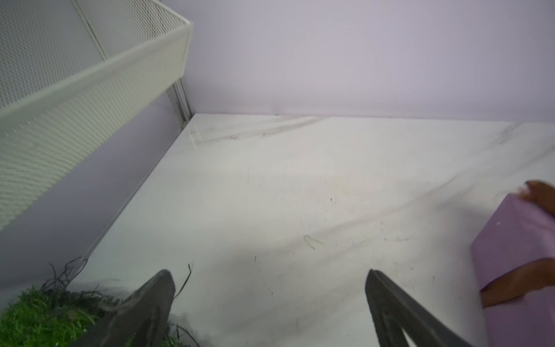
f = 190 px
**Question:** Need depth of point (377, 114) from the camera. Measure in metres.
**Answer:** about 0.452m

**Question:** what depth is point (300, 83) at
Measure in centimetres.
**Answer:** about 42.9cm

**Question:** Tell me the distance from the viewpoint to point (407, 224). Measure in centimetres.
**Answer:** about 24.5cm

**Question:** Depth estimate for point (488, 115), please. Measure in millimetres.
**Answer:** about 422mm

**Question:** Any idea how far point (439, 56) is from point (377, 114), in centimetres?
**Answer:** about 13.6cm

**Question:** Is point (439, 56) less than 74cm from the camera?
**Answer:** yes

